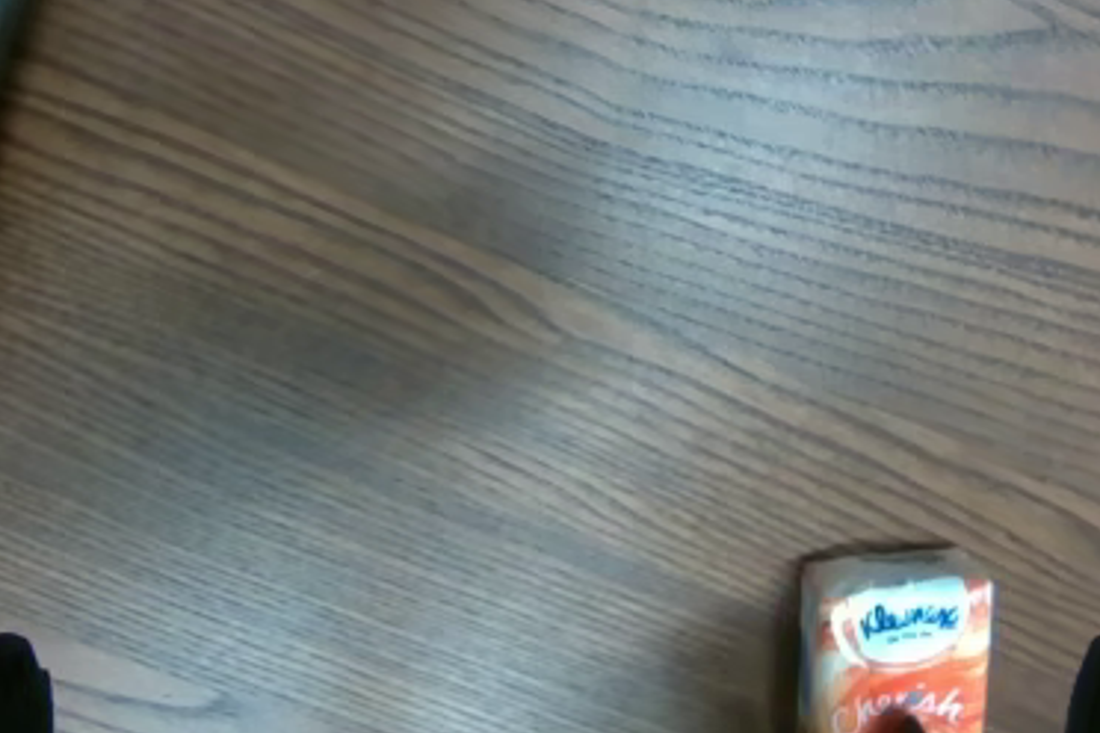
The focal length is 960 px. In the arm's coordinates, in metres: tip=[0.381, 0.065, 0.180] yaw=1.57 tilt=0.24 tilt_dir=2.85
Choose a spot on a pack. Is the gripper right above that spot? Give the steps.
Pack: at (891, 660)
Going straight down, the gripper lands at: (493, 325)
Offset right in the image ≈ 0.116 m
Offset up in the image ≈ -0.096 m
Image right, in the arm's axes = (cos(yaw), sin(yaw)) = (cos(1.57), sin(1.57)) = (0.001, 1.000)
Image up, in the arm's axes = (-sin(yaw), cos(yaw)) = (-1.000, 0.001)
Move = offset right * image right + offset up * image up = 0.116 * (0.001, 1.000) + (-0.096) * (-1.000, 0.001) = (0.096, 0.116) m
Goal = tip + move = (0.381, 0.065) + (0.096, 0.116) = (0.477, 0.181) m
Length of the move = sqrt(0.096^2 + 0.116^2) = 0.151 m
Lined up (within 0.02 m)? 0.151 >= 0.02, so no
